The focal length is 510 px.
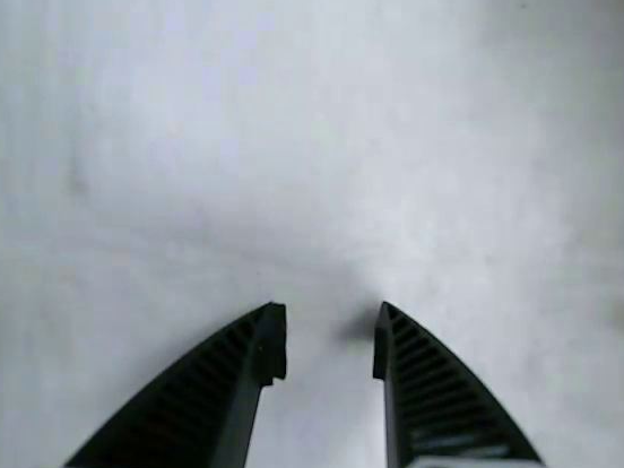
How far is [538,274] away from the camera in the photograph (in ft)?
0.467

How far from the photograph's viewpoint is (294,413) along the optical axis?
149 millimetres

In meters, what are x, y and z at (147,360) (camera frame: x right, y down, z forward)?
(-0.048, 0.037, 0.147)

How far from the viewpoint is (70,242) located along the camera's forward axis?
144mm

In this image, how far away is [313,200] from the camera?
0.141 meters

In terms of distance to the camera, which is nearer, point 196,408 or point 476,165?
point 196,408

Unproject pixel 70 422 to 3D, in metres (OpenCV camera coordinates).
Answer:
(-0.072, 0.056, 0.152)

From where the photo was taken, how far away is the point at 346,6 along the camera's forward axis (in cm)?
13.4

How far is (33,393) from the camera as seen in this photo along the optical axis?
0.150 meters

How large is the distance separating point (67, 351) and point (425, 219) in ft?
0.360

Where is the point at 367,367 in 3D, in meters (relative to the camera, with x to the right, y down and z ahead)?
(0.016, 0.039, 0.147)

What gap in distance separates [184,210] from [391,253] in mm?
59

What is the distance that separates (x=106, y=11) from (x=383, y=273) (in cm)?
10.0

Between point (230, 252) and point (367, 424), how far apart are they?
0.214 feet

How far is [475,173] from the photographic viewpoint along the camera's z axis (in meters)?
0.139

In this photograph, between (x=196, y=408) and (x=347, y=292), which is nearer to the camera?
(x=196, y=408)

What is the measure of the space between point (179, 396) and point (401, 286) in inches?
2.67

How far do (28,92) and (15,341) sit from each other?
0.071m

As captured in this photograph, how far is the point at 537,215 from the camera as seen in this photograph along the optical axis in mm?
140

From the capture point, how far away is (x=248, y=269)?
143 millimetres

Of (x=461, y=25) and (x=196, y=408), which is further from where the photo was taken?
(x=461, y=25)
